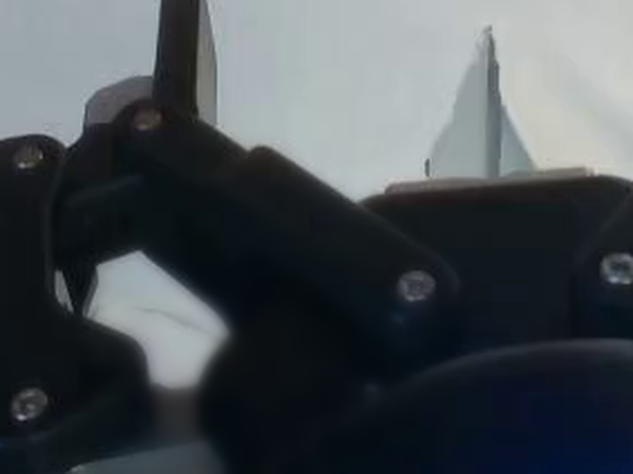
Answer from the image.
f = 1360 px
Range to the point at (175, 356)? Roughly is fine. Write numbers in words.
Nine hundred thirteen millimetres.
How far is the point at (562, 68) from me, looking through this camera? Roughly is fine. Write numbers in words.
Seven hundred four millimetres.
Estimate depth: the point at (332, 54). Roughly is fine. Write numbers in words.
Seven hundred three millimetres.
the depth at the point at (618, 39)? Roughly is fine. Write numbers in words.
Six hundred ninety-three millimetres.
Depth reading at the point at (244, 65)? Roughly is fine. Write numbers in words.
Seven hundred nine millimetres.
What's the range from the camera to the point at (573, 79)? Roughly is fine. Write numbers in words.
Seven hundred ten millimetres.
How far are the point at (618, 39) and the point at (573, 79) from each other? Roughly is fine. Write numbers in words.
Thirty-two millimetres.
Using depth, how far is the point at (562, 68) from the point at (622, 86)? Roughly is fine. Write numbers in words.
Thirty-six millimetres.
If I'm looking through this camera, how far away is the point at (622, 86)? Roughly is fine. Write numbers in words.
Seven hundred fifteen millimetres.
